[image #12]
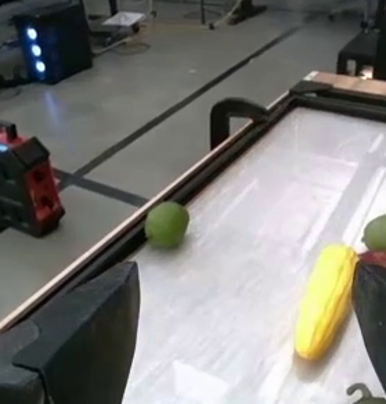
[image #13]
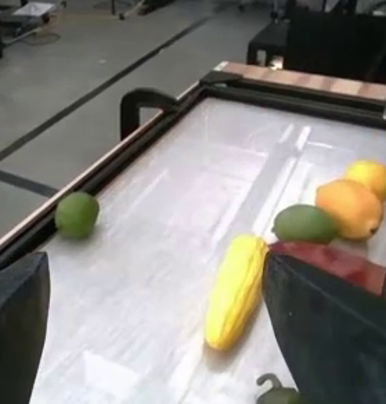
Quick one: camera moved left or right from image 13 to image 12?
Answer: Left
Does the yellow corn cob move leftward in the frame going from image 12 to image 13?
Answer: Yes
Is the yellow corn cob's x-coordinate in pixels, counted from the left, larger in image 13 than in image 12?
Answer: No
